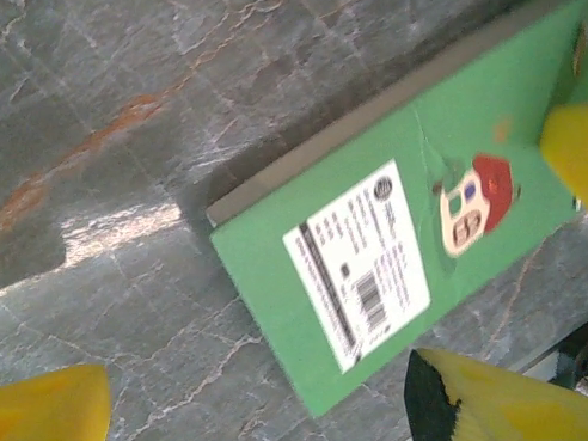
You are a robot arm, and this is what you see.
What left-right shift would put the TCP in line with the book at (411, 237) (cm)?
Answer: 5.0 cm to the right or so.
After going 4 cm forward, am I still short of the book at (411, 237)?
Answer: yep
